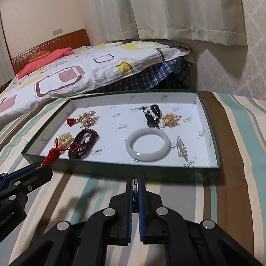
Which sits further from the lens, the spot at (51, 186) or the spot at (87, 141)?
the spot at (87, 141)
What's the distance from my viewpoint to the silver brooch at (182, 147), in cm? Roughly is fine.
approx. 22 cm
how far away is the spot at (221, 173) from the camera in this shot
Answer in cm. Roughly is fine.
approx. 18 cm
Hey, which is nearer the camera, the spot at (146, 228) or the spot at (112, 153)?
the spot at (146, 228)
